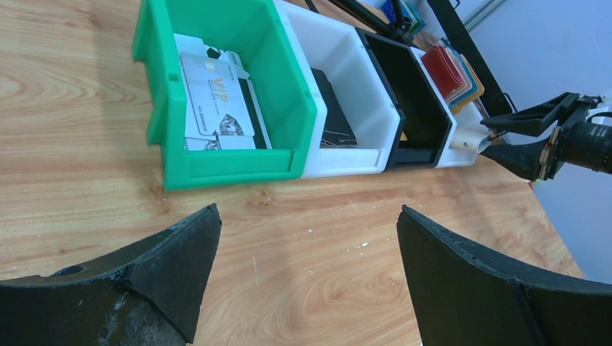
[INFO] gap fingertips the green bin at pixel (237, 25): 25 cm.
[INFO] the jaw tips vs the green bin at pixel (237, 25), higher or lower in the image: Lower.
